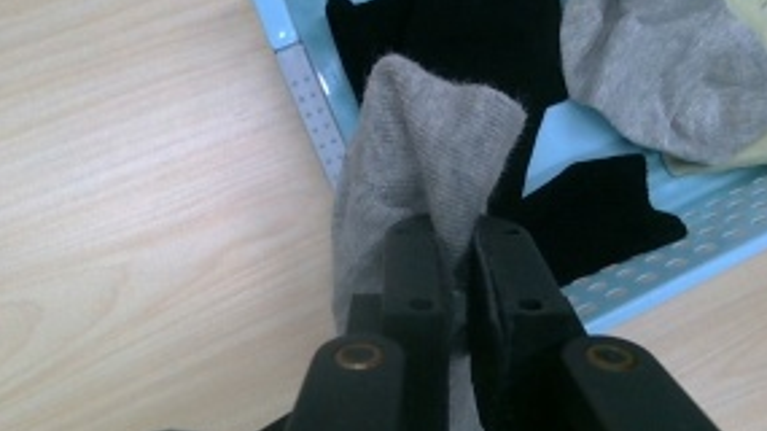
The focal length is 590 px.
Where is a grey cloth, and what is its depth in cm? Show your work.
Position in the image: (666, 63)
Endpoints: (598, 106), (727, 9)
Span in the image = √((727 - 598)² + (106 - 9)²) = 161 px
True span ≈ 7.8 cm
Distance from the camera = focal length × true span / span in the image = 590 × 7.8 / 161 = 28.6 cm
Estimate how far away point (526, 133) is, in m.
0.300
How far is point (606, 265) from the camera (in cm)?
27.5
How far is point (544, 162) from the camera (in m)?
0.306
